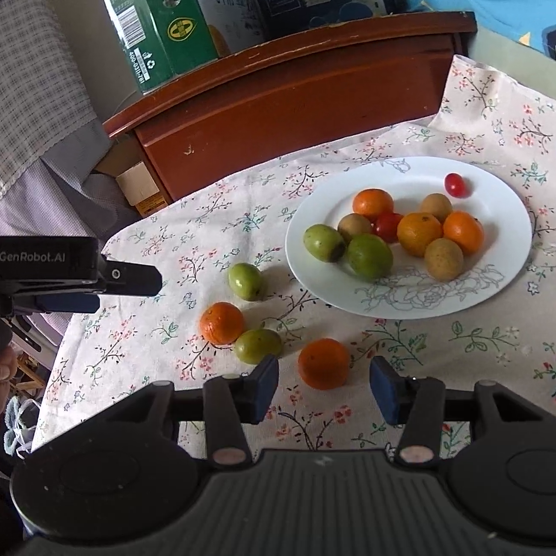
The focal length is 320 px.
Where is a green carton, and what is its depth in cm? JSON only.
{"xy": [164, 39], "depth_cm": 24.7}
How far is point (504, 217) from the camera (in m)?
0.225
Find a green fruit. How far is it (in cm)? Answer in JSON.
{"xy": [258, 345], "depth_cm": 19.7}
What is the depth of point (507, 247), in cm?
20.3
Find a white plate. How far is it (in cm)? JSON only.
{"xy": [489, 273], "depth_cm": 19.2}
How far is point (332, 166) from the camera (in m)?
0.350
